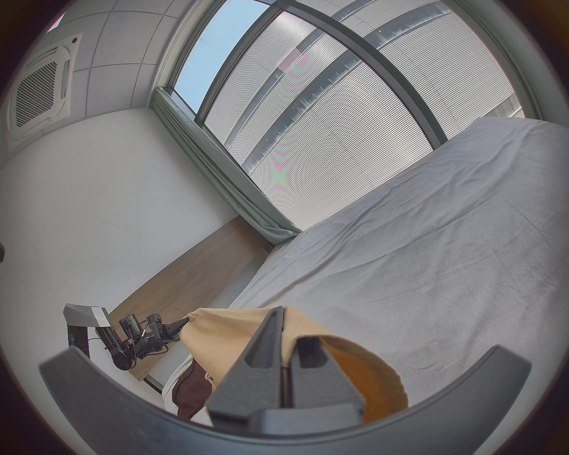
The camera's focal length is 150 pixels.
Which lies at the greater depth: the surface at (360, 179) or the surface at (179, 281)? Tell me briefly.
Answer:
The surface at (360, 179) is the more distant one.
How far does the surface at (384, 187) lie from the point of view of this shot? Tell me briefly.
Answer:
About 0.790 m.
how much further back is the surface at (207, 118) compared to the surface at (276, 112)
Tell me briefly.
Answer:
My estimate is 0.287 m.
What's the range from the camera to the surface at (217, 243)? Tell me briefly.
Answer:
Roughly 1.194 m from the viewpoint.
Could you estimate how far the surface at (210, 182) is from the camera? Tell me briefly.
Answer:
It's 1.506 m away.
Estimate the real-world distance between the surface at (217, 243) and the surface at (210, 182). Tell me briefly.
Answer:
Straight line: 0.731 m.
